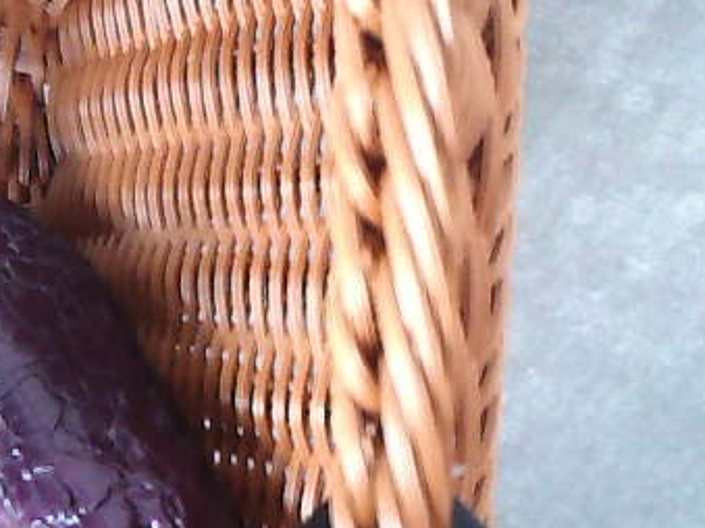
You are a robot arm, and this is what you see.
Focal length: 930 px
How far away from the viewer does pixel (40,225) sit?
21.6 centimeters.
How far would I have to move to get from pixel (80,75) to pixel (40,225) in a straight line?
4.7 centimeters.
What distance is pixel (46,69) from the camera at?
25.4 centimeters.
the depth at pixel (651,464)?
28.2 centimeters.
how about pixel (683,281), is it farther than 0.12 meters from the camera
Yes.
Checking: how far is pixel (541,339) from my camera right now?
30.5 centimeters.
